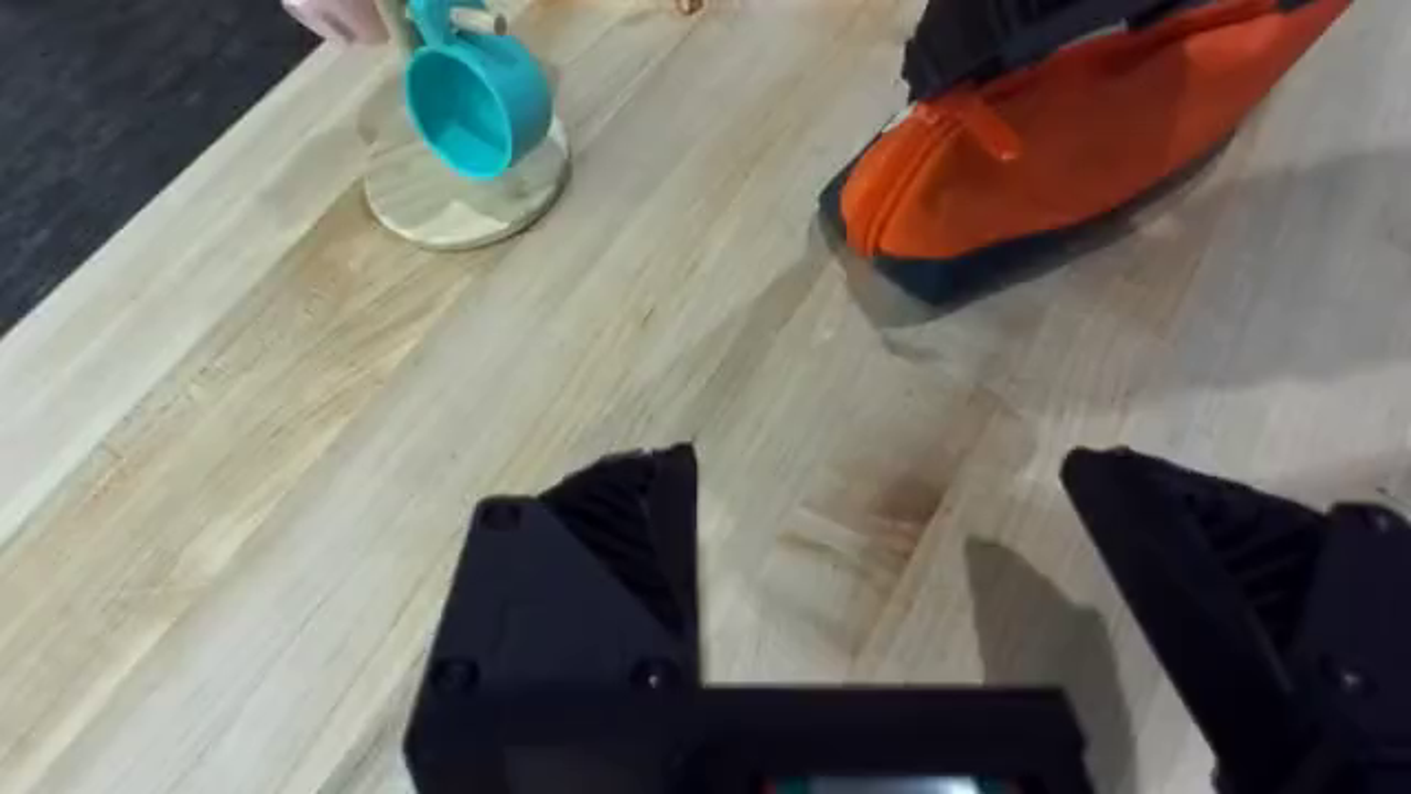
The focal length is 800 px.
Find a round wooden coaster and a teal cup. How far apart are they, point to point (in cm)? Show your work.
Round wooden coaster: at (453, 212), depth ≈ 37.9 cm
Teal cup: at (477, 84), depth ≈ 33.6 cm
Offset in the image plane ≈ 4.9 cm
Depth offset = 37.9 − 33.6 = 4.3 cm
Straight-line distance = √(offset in the image plane² + depth offset²) = √(4.9² + 4.3²) = 6.5 cm
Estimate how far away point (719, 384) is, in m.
0.339
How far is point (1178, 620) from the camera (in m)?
0.139
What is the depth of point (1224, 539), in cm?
13.9
